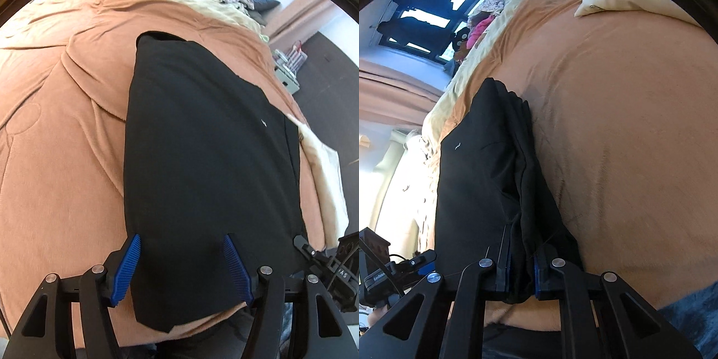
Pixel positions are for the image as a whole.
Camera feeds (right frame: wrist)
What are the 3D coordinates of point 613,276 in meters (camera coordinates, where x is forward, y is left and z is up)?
(0.070, -0.038, -0.047)

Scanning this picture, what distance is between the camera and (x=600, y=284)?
0.07 m

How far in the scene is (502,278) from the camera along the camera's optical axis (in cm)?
7.0

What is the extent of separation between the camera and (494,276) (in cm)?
7.3

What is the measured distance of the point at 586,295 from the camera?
5.7 centimetres

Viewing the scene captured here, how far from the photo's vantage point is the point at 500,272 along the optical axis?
74mm

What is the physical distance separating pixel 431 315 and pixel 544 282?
53mm

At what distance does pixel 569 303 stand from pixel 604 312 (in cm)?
2.1

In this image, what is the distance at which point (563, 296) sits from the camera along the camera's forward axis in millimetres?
61

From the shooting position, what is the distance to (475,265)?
74 mm

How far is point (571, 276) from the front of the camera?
2.77 inches

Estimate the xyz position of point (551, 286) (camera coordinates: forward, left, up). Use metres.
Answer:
(0.068, -0.007, -0.049)

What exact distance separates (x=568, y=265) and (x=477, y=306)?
1.90 inches

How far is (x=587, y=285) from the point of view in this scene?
0.07m

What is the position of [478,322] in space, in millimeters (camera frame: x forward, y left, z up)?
(44, 20, -52)
